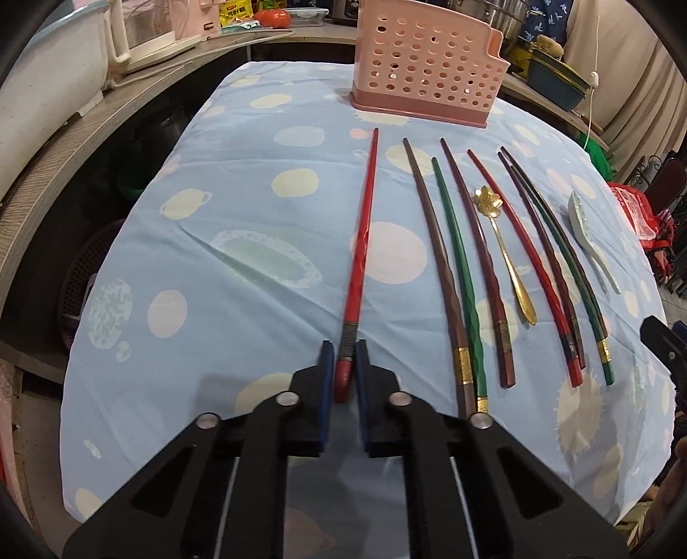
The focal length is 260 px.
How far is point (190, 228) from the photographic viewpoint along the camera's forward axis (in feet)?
0.524

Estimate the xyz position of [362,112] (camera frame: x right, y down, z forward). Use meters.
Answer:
(0.020, -0.189, 0.257)

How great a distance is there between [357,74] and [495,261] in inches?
10.01

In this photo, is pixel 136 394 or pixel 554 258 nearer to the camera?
pixel 136 394

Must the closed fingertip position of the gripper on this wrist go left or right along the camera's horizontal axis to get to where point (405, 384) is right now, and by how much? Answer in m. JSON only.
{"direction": "right", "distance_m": 0.031}

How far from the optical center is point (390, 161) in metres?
0.209

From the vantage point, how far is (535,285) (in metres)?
0.158

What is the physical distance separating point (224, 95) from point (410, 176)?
0.297 meters

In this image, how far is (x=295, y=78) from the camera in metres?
0.312

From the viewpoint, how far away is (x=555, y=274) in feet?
0.537

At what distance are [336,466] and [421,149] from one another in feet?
0.842

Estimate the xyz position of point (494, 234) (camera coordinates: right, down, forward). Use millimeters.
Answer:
(116, -34, 179)

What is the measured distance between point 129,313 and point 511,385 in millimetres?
236

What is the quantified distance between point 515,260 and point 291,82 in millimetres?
363

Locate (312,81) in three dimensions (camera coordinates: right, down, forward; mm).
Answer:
(-46, -290, 307)

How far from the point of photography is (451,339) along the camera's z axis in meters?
0.136

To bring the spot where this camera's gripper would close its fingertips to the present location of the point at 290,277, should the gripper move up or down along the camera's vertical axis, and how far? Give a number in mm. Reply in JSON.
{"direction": "up", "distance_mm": 35}

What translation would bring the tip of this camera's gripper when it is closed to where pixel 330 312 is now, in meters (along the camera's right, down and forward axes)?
(-0.007, -0.017, 0.008)

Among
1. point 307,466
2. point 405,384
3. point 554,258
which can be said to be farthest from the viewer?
point 554,258

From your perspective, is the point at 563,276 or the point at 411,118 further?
the point at 411,118

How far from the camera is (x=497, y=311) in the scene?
0.143 meters

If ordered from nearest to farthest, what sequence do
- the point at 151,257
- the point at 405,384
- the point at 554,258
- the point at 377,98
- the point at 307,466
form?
the point at 307,466 → the point at 405,384 → the point at 151,257 → the point at 554,258 → the point at 377,98

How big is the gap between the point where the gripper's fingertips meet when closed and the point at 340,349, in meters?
0.003

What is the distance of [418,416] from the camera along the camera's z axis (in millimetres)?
68

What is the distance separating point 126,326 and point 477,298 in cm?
22.2

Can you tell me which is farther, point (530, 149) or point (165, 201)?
point (530, 149)

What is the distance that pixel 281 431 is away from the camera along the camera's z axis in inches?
2.50
